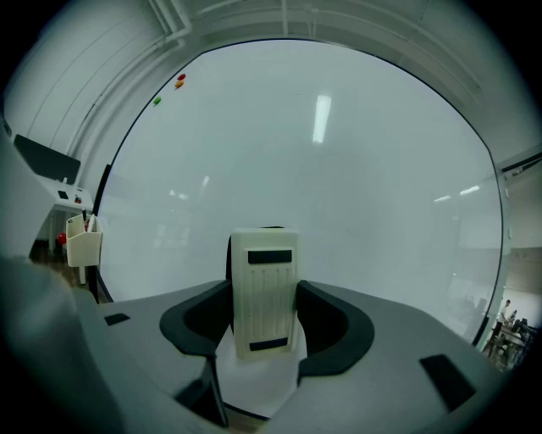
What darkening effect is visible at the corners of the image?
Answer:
Black vignetting from the wide-angle lens.
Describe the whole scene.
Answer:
A wide-angle view shows a gripper holding a pale, ribbed object with dark strips in front of a big whiteboard. A few small colourful round pieces sit near the board's upper left edge, and a pale container hangs to the left. Pipes run along the wall and ceiling above.
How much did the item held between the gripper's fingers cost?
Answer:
The photo can't tell.
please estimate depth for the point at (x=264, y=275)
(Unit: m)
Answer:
0.088 meters
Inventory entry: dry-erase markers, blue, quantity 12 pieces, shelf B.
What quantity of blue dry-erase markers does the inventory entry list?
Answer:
The entry lists 12 pieces.
